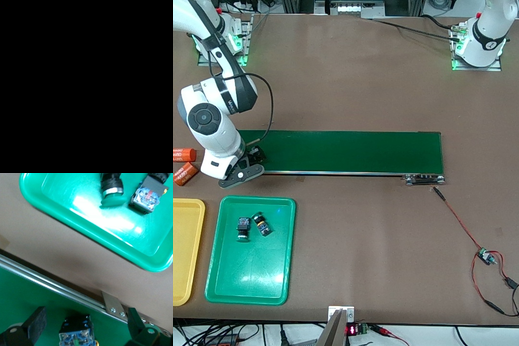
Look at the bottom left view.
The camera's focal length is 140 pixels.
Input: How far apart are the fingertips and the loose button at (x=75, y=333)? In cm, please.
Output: Roughly 3 centimetres
